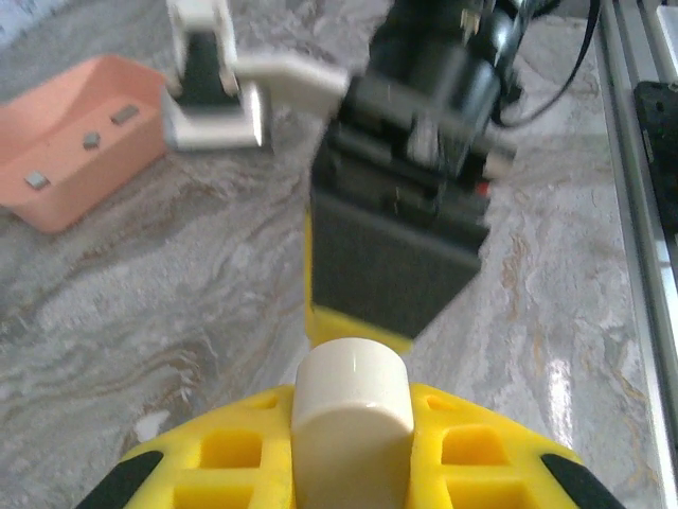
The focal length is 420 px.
Between the salmon tray at pixel 64,208 and the surface at 107,38, the distance is 12.6 inches.
The z-distance from the camera to the salmon tray at pixel 64,208 is 13.1 inches.
The nearer to the camera, of the surface at 408,242 and the surface at 2,345, is the surface at 408,242.
From the viewpoint of this photo, the surface at 609,267 is 12.2 inches away.
The vector from the surface at 609,267 to the surface at 408,242 has a length of 10.1 inches.
Measured from the camera, the closer of the surface at 107,38 and the surface at 550,216 is the surface at 550,216.
From the lens, the surface at 162,140 is about 15.1 inches away.
From the lens, the surface at 603,23 is about 20.3 inches away.
